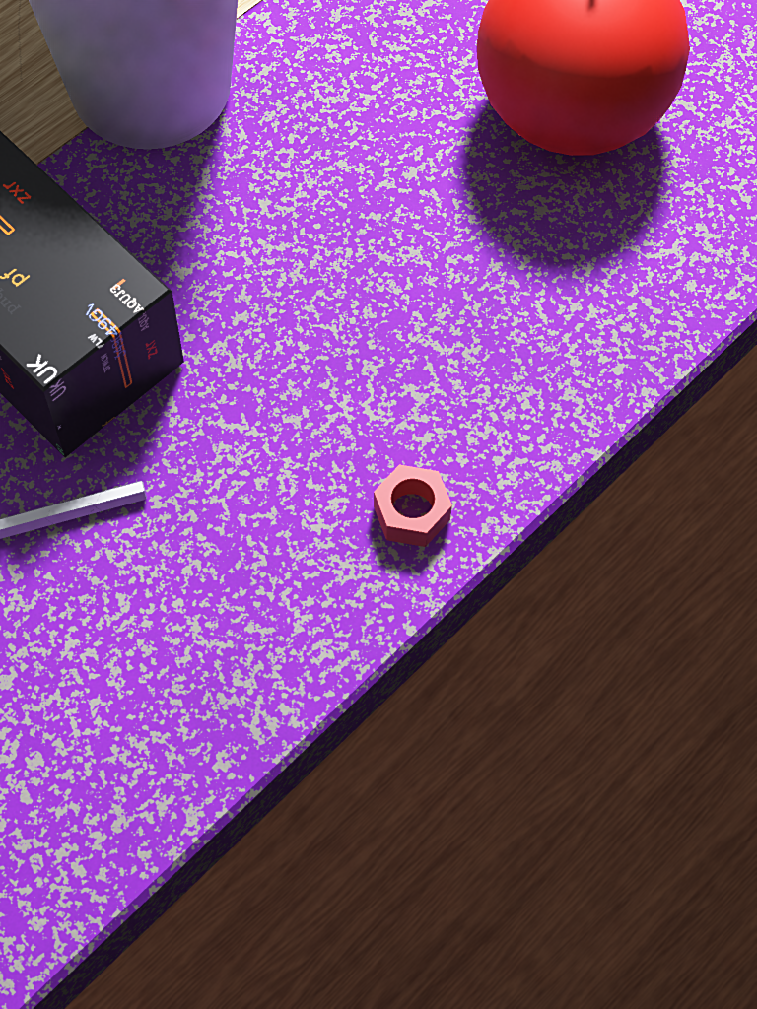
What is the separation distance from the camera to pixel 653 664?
47.19 inches

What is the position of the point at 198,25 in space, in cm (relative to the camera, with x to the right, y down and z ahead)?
(-5.1, -13.6, 50.8)

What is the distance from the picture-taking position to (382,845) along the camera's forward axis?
114.4 cm

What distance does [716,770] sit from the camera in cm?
116.9

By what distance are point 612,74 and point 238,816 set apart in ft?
0.77

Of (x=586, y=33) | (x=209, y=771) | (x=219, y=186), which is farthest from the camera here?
(x=219, y=186)

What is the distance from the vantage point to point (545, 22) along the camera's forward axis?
51.5 centimetres

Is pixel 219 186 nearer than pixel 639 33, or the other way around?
pixel 639 33

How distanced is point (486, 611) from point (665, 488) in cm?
15.8

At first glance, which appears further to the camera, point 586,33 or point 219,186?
point 219,186

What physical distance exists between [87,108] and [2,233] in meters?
0.07

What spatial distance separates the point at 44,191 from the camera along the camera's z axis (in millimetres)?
503

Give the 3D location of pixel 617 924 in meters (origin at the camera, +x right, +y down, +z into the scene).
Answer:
(0.150, 0.264, 1.125)

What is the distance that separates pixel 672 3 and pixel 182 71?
0.14 meters

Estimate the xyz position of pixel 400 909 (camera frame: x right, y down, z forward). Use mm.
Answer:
(14, 255, 1127)

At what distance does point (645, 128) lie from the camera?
0.54 m

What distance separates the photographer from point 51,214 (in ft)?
1.64

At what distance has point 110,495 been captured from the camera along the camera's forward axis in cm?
50.4

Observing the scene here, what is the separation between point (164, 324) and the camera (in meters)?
0.50

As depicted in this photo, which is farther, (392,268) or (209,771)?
(392,268)

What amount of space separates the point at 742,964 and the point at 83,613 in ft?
2.43

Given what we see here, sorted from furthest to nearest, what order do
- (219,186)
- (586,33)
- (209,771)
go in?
(219,186) > (586,33) > (209,771)

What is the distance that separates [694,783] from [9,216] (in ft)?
2.55
